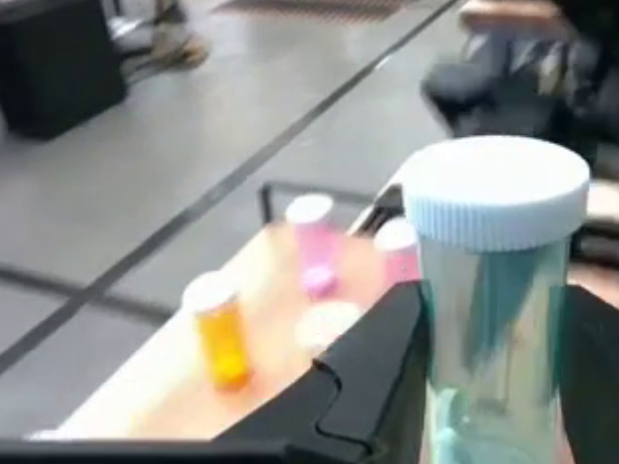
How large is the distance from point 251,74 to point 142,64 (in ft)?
2.32

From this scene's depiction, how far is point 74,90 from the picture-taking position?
3319 mm

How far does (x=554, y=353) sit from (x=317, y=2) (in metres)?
5.15

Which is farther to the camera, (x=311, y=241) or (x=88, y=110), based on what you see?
(x=88, y=110)

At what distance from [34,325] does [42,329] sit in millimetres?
43

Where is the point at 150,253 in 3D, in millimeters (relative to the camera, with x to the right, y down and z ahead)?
(-527, 71, 2364)

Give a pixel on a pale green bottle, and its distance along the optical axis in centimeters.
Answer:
[490,363], 9.5 centimeters

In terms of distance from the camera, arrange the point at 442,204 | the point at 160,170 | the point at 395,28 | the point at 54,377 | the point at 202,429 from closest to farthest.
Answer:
1. the point at 442,204
2. the point at 202,429
3. the point at 54,377
4. the point at 160,170
5. the point at 395,28

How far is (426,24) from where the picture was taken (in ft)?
13.72

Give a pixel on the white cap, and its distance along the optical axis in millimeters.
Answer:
(494,198), 84 millimeters

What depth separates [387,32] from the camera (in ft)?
13.63

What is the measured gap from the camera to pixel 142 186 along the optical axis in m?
2.78

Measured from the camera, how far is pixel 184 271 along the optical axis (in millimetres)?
2249

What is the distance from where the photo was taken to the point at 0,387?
192.3 centimetres

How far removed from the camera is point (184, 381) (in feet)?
1.27

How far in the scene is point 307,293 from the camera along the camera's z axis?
435mm

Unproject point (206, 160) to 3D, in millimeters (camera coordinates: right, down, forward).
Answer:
(-429, -313, 2920)

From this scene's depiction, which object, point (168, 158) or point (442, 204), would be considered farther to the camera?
point (168, 158)

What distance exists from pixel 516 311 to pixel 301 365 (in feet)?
0.98
